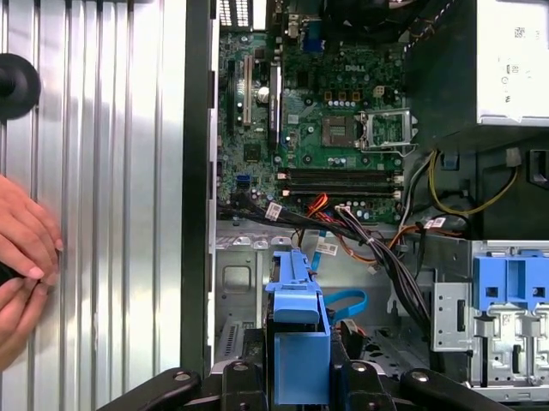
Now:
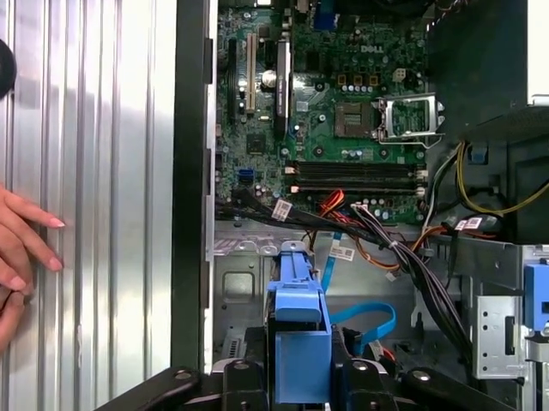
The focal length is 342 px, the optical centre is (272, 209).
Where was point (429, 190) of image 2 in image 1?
[405, 193]
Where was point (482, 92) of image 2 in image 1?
[446, 109]
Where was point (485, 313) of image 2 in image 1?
[440, 297]
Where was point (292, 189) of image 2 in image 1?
[284, 193]
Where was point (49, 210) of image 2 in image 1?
[69, 210]
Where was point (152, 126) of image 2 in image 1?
[160, 136]
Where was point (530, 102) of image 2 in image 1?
[479, 121]
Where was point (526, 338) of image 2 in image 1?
[474, 318]
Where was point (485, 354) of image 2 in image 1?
[440, 331]
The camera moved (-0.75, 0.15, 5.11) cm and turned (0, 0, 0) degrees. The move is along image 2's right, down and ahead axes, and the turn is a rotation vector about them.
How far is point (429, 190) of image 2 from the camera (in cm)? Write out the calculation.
Same point in image 1: (405, 193)
Lens distortion: small
Without the rotation = (405, 193) rotated by (0, 0, 0) degrees = (405, 193)
Disparity in x = 405 - 429 = -24 px
Pixels from centre = 405 - 272 = 133 px
Depth = (focal length * move right - pixels from centre * move ahead) / disparity = (342 * (-0.75) - 133 * 5.11) / (-24) = (-256.5 - 679.63) / (-24) = -936.13 / (-24) = 39.0 cm
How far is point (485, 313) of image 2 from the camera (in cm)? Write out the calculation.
Same point in image 1: (440, 297)
Lens distortion: small
Without the rotation = (440, 297) rotated by (0, 0, 0) degrees = (440, 297)
Disparity in x = 440 - 485 = -45 px
Pixels from centre = 440 - 272 = 168 px
Depth = (focal length * move right - pixels from centre * move ahead) / disparity = (342 * (-0.75) - 168 * 5.11) / (-45) = (-256.5 - 858.48) / (-45) = -1114.98 / (-45) = 24.8 cm
